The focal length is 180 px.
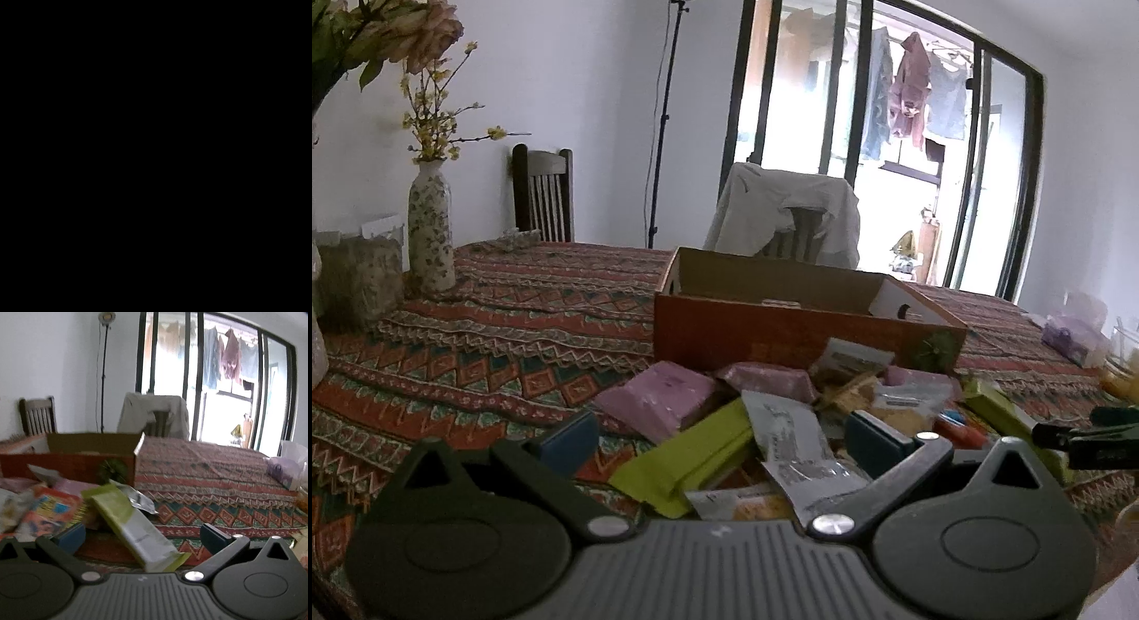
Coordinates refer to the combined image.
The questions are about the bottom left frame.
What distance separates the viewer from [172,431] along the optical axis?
1.277m

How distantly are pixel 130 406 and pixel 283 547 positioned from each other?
132.7 centimetres

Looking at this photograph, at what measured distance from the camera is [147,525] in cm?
19.6

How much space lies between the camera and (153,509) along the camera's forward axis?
10.07 inches

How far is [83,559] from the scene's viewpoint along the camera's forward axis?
0.544 ft

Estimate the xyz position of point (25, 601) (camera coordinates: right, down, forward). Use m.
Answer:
(-0.038, 0.040, 0.030)

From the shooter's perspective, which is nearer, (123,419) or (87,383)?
(123,419)

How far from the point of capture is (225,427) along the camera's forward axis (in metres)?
3.640

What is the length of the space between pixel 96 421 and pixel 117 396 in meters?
0.387

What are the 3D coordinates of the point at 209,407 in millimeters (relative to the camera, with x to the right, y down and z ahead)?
(1166, -1242, 3433)

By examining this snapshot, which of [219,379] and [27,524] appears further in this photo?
[219,379]

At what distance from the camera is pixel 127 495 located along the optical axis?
234 millimetres

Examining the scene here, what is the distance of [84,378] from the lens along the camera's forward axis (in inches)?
69.99

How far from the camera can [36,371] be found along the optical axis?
895 mm

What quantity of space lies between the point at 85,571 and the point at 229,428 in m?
4.092

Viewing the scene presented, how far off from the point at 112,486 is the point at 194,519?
13.5cm

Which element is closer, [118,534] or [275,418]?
[118,534]

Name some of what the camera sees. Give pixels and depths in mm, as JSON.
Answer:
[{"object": "green packet", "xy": [133, 525], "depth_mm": 190}]
